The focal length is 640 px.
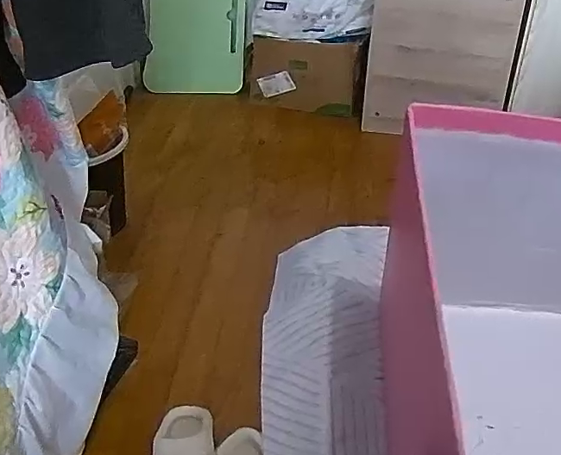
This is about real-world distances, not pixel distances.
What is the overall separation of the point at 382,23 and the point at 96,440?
1431 mm

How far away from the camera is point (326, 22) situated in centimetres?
204.8

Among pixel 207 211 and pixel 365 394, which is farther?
pixel 207 211

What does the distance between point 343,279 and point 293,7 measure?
1834mm

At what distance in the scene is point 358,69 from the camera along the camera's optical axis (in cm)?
210.4

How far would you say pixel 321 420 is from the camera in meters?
0.257

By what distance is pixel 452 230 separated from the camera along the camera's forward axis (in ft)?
0.967

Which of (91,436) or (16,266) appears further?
(91,436)

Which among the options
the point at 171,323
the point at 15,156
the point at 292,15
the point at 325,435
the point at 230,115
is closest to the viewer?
the point at 325,435

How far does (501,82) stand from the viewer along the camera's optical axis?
6.320 feet

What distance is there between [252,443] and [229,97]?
154.8 centimetres

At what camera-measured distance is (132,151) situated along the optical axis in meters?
2.035

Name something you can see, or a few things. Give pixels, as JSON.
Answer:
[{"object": "pink box", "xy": [428, 330]}]

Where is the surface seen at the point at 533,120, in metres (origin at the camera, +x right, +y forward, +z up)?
(0.106, 0.259, 0.049)

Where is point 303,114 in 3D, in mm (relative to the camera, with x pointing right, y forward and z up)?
(69, 2218, 393)

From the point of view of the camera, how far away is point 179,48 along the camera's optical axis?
2.336 metres

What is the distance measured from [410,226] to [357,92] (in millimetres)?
2007

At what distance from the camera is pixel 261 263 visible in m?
1.542
